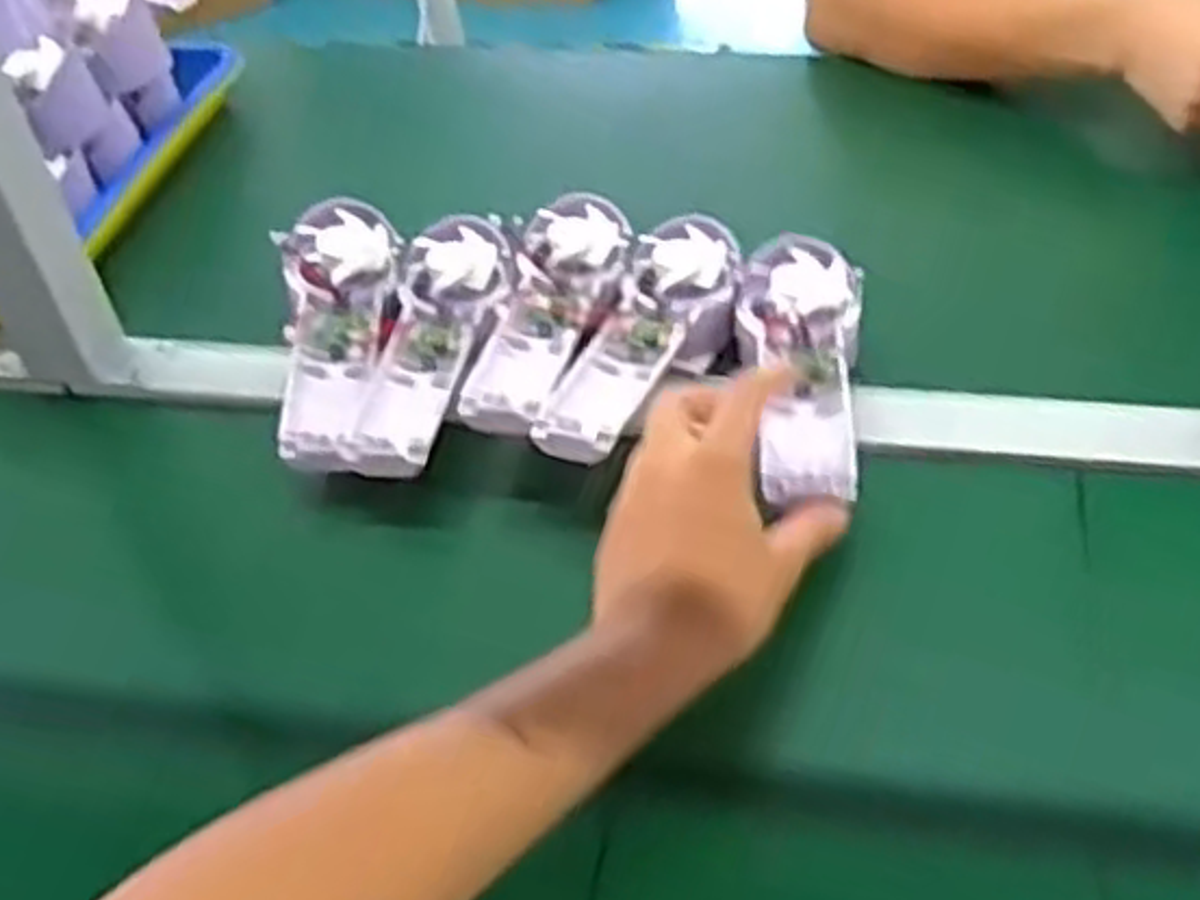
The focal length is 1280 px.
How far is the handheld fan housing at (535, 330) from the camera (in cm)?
67.7
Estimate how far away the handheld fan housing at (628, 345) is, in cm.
65.5
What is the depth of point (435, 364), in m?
0.651
